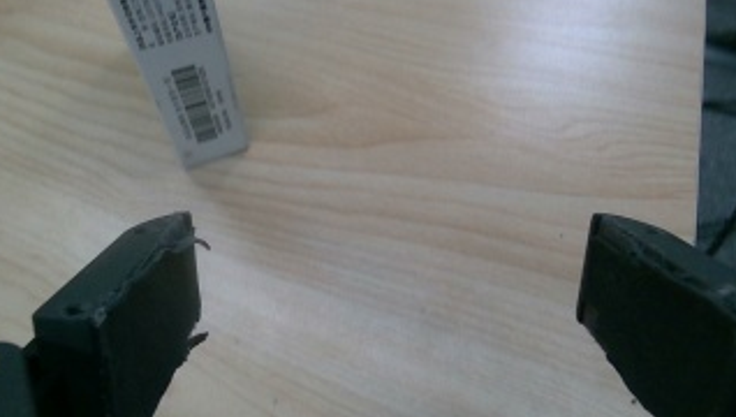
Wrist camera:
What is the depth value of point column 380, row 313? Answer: Approx. 168 mm.
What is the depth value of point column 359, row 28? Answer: Approx. 246 mm.
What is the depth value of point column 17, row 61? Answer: Approx. 234 mm.
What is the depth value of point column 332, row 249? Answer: Approx. 181 mm.
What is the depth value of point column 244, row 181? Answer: Approx. 197 mm.
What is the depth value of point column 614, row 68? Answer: Approx. 232 mm.
